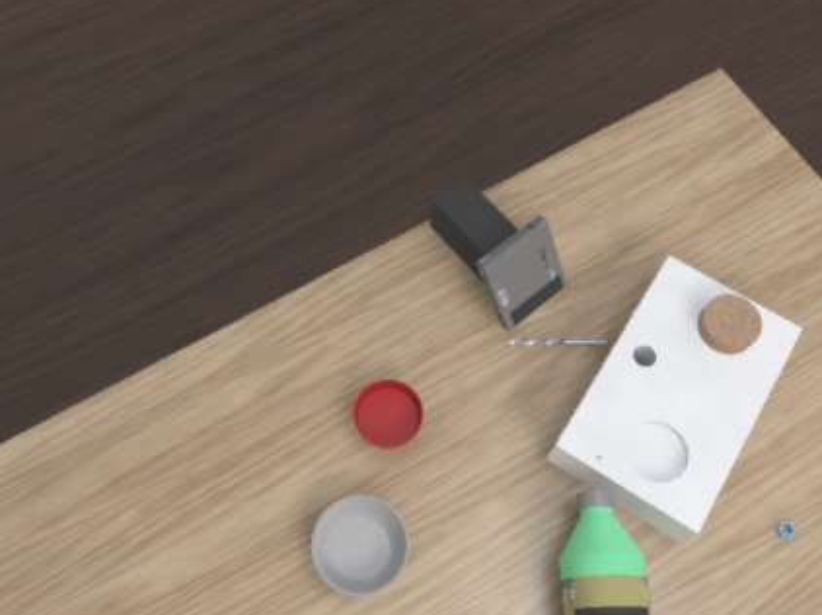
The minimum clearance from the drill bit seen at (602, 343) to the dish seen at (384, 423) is 10 cm.
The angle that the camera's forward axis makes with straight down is 23°.
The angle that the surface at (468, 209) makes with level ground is 0°.
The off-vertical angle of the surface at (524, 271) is 35°.
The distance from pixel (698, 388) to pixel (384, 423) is 27 cm.
